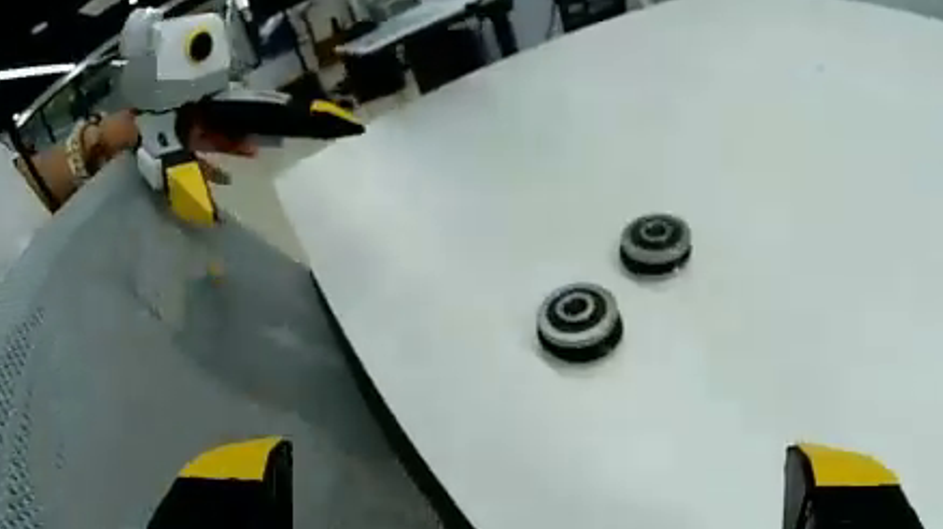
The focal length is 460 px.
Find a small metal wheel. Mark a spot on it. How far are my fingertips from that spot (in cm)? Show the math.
Where the fingertips would meet: at (553, 432), depth ~ 12.5 cm
Small metal wheel: at (580, 317), depth ~ 31.1 cm
Forward = object depth - fingertip depth = 31.1 - 12.5 = 18.6 cm
Right of the fingertips ~ 2.4 cm
Down from the fingertips ~ 0.3 cm
Distance = sqrt(forward**2 + right**2 + down**2) = sqrt(18.6**2 + 2.4**2 + 0.3**2) = 18.8 cm
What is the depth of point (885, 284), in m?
0.298
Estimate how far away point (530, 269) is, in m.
0.407
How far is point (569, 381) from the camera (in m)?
0.284
